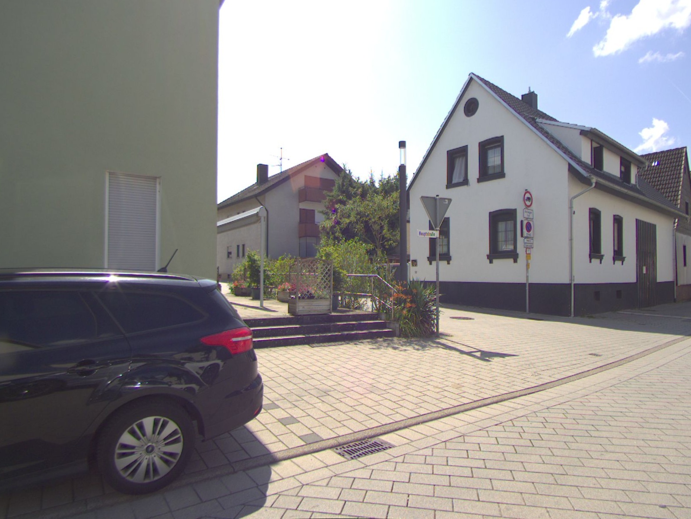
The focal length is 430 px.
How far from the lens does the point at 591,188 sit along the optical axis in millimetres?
16225

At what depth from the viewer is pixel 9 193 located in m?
5.90

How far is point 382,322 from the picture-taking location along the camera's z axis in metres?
9.82

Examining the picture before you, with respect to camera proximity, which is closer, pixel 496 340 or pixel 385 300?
pixel 496 340

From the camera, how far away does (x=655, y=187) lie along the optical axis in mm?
26692

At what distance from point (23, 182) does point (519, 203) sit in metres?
14.9

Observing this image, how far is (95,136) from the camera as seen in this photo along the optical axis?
655cm

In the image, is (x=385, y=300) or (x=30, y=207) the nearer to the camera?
(x=30, y=207)

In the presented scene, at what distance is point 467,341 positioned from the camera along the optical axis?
8.79 metres

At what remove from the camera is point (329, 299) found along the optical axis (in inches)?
422

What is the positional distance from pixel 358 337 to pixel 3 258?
605 cm

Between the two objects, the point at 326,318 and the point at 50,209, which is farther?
the point at 326,318

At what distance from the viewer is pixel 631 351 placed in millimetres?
8237

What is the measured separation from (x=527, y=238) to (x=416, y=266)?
228 inches

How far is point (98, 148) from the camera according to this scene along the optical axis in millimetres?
6505

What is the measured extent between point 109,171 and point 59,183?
0.73 metres

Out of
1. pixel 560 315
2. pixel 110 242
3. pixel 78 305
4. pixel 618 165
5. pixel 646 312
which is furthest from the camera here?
pixel 618 165

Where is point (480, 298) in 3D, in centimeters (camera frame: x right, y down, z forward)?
(548, 151, 1728)

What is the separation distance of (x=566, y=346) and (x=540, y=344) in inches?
18.9

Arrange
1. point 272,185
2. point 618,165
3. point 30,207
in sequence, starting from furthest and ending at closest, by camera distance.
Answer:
point 272,185 > point 618,165 > point 30,207

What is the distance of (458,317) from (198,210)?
8.45 m

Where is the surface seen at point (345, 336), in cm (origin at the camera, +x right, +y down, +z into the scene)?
(0, 155, 886)

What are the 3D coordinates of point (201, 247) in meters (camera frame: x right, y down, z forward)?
(-2.48, -0.21, 7.31)
